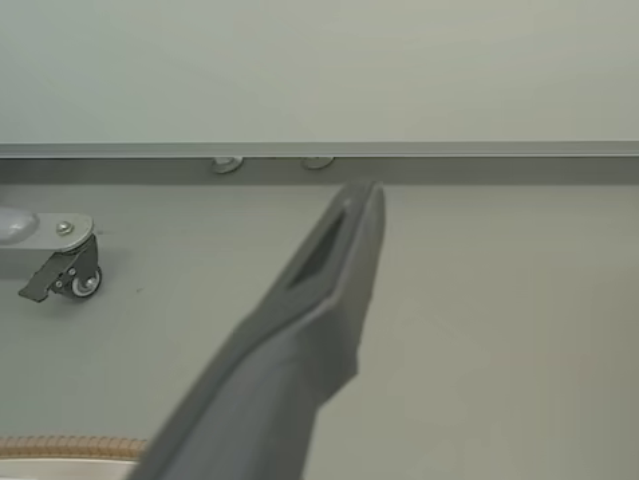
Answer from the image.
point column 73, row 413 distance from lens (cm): 65.0
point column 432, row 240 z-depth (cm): 68.0
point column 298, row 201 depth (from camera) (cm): 76.9
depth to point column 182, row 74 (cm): 68.4
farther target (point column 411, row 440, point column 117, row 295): point column 117, row 295
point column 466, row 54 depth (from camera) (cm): 58.0
